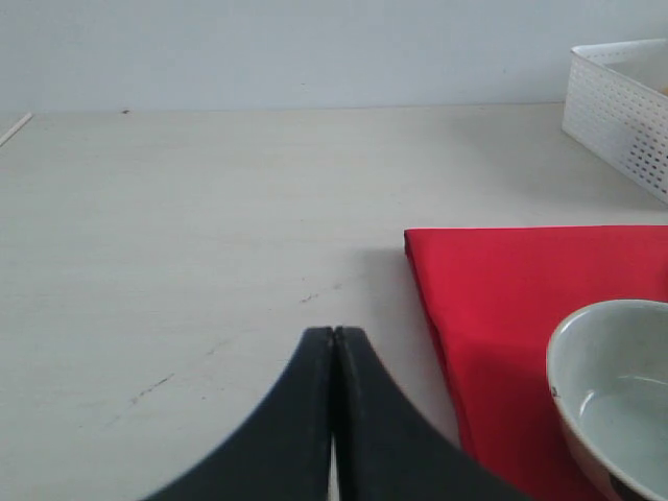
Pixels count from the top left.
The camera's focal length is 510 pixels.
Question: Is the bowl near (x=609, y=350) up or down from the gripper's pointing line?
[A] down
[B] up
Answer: A

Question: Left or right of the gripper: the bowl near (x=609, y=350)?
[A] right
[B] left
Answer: A

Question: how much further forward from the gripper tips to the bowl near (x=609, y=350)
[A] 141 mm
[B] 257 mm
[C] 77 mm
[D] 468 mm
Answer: A

